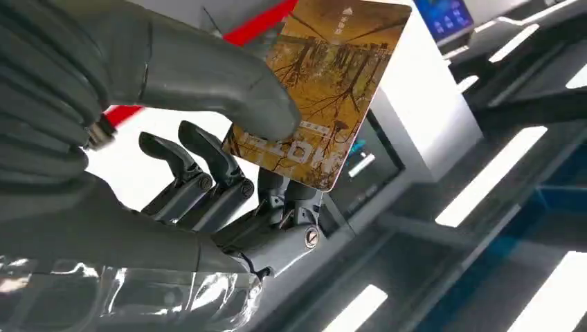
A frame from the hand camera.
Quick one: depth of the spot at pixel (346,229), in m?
3.18 m, roughly.

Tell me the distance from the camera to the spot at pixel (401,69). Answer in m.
About 3.01 m.

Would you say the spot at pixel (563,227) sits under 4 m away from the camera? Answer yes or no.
yes

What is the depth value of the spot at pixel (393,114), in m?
Somewhere near 3.08 m.

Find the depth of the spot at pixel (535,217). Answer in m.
Looks like 1.96 m.

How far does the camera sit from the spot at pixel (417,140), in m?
It's 3.07 m away.

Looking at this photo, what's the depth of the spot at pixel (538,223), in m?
It's about 1.93 m away.

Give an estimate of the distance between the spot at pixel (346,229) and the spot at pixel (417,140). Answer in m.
It comes to 1.19 m.

